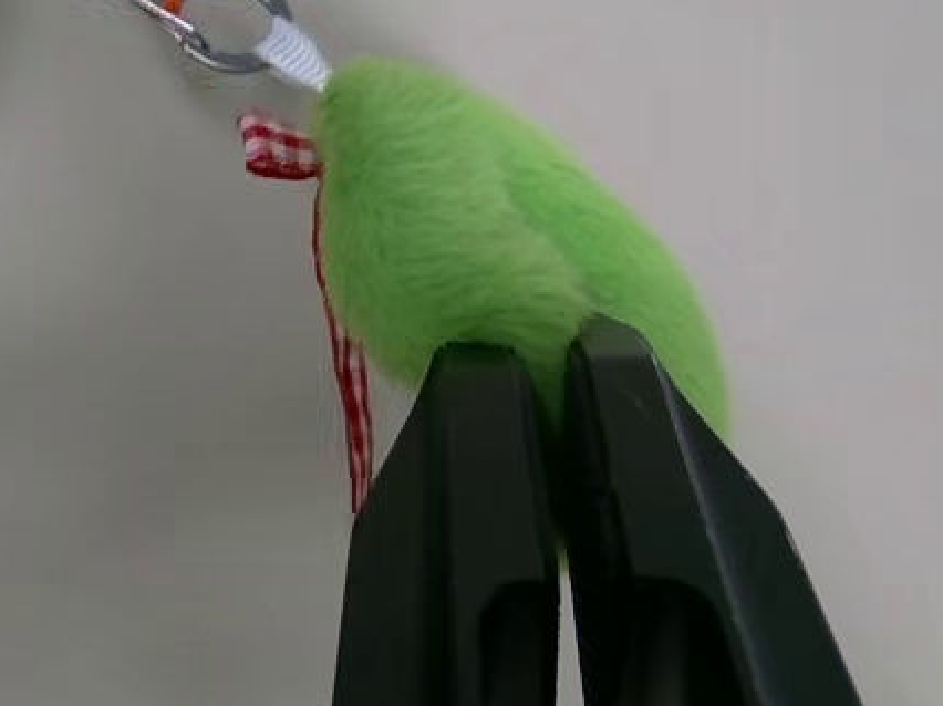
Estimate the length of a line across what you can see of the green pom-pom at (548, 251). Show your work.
Actual size: about 4.5 cm
Edges: (322, 206), (686, 279)
Size in the image = sqrt((686 - 322)^2 + (279 - 206)^2) = 371 px
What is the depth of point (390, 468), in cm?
7.4
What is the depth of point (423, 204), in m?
0.097
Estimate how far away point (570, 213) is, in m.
0.100
